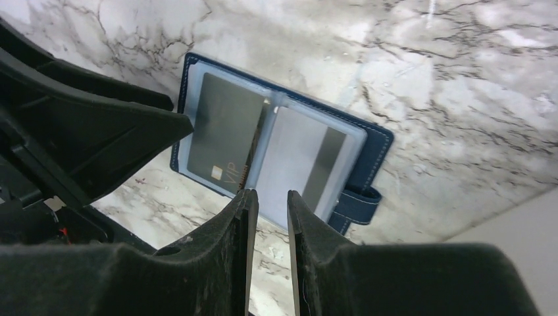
- Camera distance of the spot at (x=85, y=157)?
- It's 16.5 centimeters away.
- Depth estimate for the spot at (x=406, y=138), please.
- It's roughly 17.8 centimeters from the lens.
- What's the depth to the spot at (x=505, y=187)?
- 16.7 centimeters.
- Could you check which is nearer to the camera, the spot at (x=230, y=268) or the spot at (x=392, y=172)?
- Looks like the spot at (x=230, y=268).
